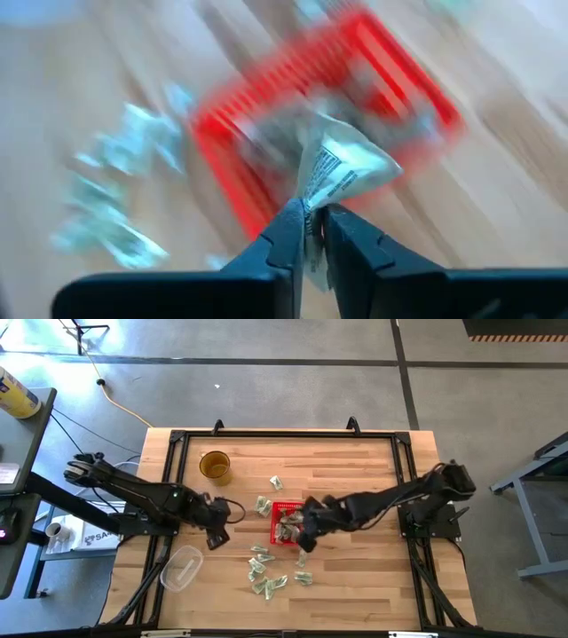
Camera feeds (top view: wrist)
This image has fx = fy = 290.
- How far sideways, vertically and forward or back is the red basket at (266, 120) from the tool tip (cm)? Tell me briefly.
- 2.8 centimeters to the left, 0.5 centimeters up and 13.3 centimeters forward in the gripper frame.
